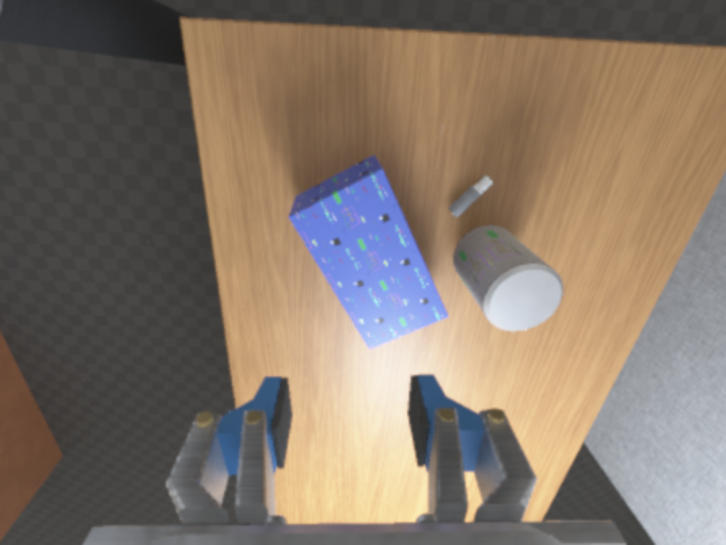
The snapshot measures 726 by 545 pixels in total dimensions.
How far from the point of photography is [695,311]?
2.355 ft

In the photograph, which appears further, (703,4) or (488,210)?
(703,4)

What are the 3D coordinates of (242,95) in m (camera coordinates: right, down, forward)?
(-0.116, -0.168, 0.349)

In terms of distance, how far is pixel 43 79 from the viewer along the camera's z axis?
34.78 inches

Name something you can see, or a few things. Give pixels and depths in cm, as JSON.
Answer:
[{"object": "battery", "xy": [470, 195], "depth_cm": 39.7}, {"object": "can", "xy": [507, 279], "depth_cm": 33.4}, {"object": "box", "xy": [368, 252], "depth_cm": 35.4}]

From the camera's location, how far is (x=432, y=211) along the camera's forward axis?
16.38 inches

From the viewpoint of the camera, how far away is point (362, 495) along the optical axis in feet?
2.123

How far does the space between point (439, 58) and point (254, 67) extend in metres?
0.172

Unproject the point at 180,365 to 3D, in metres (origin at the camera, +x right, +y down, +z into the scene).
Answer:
(-0.684, 0.352, 1.312)

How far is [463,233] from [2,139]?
123.2cm

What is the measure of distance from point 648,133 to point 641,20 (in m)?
0.813

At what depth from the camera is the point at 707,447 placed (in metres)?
0.683

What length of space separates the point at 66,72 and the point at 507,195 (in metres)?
1.093

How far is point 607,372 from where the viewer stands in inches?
21.55

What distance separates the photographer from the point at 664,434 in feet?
2.513

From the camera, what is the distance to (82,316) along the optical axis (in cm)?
118.9
